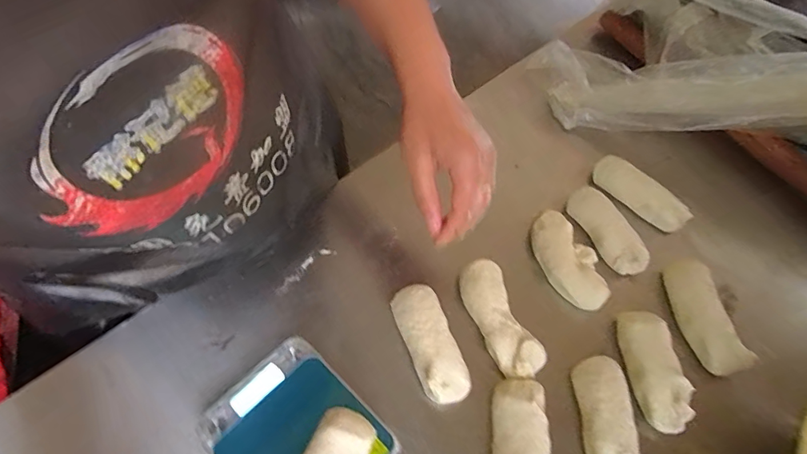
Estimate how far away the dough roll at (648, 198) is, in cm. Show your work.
Endpoints: (597, 161), (684, 225)
Physical size ≈ 12.4 cm
Size in the image = √((684 − 597)² + (225 − 161)²) = 108 px
Focal length ≈ 440 px
Distance from the camera = focal length × physical size ÷ size in the image = 440 × 12.4 ÷ 108 = 50.5 cm
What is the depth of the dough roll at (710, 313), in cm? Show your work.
Endpoints: (673, 262), (735, 372)
Physical size ≈ 12.4 cm
Size in the image = √((735 − 673)² + (372 − 262)²) = 126 px
Distance from the camera = focal length × physical size ÷ size in the image = 440 × 12.4 ÷ 126 = 43.3 cm
